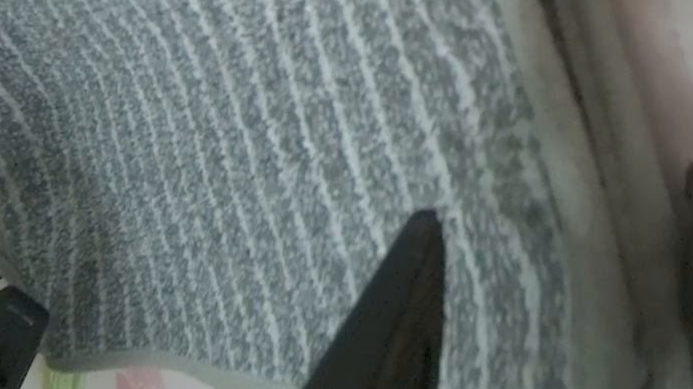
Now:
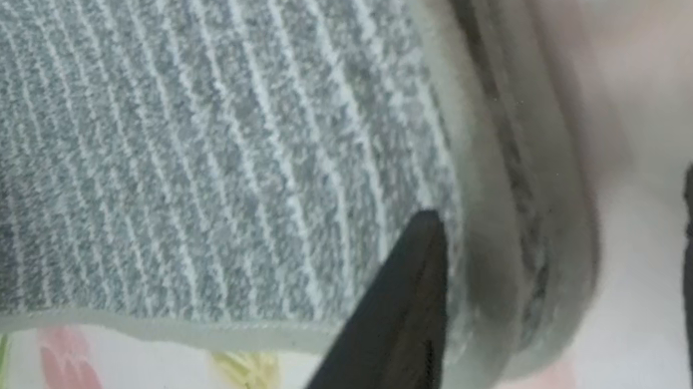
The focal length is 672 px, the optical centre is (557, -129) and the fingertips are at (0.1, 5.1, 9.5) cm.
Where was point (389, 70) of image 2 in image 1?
[484, 144]
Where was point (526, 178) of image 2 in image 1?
[634, 284]
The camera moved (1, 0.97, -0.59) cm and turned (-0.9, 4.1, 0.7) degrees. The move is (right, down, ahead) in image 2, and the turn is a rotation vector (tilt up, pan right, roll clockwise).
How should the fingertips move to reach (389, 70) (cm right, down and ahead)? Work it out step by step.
Same point in image 1: (484, 144)
Lens distortion: small
Corrected for the turn = (484, 144) rotated by (0.9, -4.1, -0.7) degrees = (439, 136)
Disparity in y = 136 - 70 = 66 px
Pixels from centre = 136 - (-129) = 265 px
Depth = (focal length × move down - pixels from centre × move ahead) / disparity = (672 × 0.97 - 265 × (-0.59)) / 66 = (651.84 - (-156.35)) / 66 = 808.19 / 66 = 12.2 cm
Right of the camera ≈ -3.1 cm
Down from the camera ≈ 3.4 cm
From the fingertips = (right, down, depth) - fingertips = (-3.1, 3.4, 12.2) - (0.1, 5.1, 9.5) = (-3.2, -1.7, 2.7) cm
If I closed now, would that point be between the fingertips? no
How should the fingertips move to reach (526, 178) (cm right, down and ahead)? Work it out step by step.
Same point in image 1: (634, 284)
Lens distortion: small
Corrected for the turn = (634, 284) rotated by (0.9, -4.1, -0.7) degrees = (590, 267)
Disparity in y = 267 - 178 = 89 px
Pixels from centre = 267 - (-129) = 396 px
Depth = (focal length × move down - pixels from centre × move ahead) / disparity = (672 × 0.97 - 396 × (-0.59)) / 89 = (651.84 - (-233.64)) / 89 = 885.48 / 89 = 9.9 cm
Right of the camera ≈ -0.5 cm
Down from the camera ≈ 4.3 cm
From the fingertips = (right, down, depth) - fingertips = (-0.5, 4.3, 9.9) - (0.1, 5.1, 9.5) = (-0.6, -0.8, 0.4) cm
If I closed now, would that point be between the fingertips? maybe
